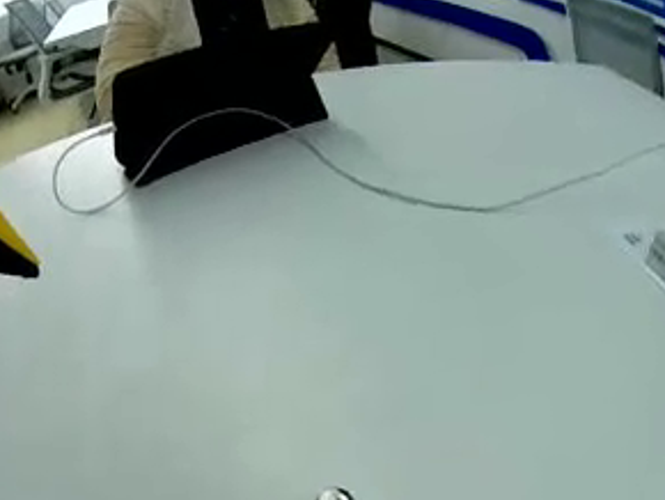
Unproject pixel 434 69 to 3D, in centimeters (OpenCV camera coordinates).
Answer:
(16.0, -28.6, 70.8)

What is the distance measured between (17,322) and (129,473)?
0.165 metres

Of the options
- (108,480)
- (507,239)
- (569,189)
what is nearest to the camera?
(108,480)

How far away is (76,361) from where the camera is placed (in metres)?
0.259

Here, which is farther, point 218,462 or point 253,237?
point 253,237

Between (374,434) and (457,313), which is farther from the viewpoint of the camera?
(457,313)

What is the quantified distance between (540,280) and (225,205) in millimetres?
248

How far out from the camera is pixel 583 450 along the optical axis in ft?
0.690

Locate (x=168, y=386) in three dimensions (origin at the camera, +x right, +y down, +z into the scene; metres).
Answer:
(-0.090, 0.073, 0.244)

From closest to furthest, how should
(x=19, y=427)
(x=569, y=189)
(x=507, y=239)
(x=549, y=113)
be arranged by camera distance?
(x=19, y=427) < (x=507, y=239) < (x=569, y=189) < (x=549, y=113)

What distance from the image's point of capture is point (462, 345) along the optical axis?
0.877 ft

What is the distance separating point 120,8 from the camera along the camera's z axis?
32.41 inches

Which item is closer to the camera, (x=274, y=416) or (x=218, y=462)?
(x=218, y=462)

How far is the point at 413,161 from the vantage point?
44.7cm

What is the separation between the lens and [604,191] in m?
0.425

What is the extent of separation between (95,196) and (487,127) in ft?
1.383

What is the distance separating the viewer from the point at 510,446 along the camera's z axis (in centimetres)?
21.5

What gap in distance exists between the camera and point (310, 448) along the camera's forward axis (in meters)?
0.215

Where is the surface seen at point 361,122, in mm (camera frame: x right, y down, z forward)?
(33, -142, 523)

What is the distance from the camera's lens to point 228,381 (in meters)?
0.247

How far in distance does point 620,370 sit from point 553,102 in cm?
49.9

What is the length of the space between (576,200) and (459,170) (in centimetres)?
11.2

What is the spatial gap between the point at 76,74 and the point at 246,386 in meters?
2.002
